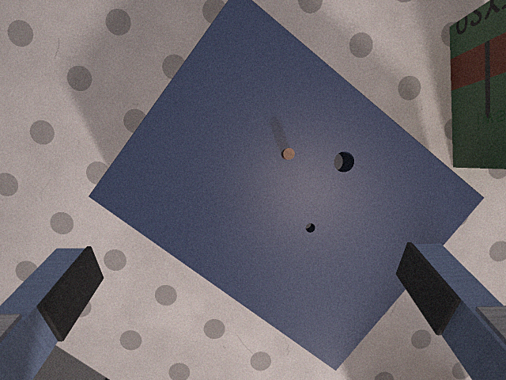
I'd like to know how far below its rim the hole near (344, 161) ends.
1.6 centimeters

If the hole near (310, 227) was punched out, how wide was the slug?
0.5 centimeters

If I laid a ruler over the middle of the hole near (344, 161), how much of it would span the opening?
1.1 centimeters

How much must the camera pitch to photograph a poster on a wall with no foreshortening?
83 deg

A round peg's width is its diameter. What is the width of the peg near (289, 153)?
0.6 centimeters

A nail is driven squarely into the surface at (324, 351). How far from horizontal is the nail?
90 deg

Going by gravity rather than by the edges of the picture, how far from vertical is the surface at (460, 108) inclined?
0 deg

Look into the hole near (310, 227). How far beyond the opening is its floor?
0.9 centimeters

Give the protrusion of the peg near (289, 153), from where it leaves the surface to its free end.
0.8 centimeters

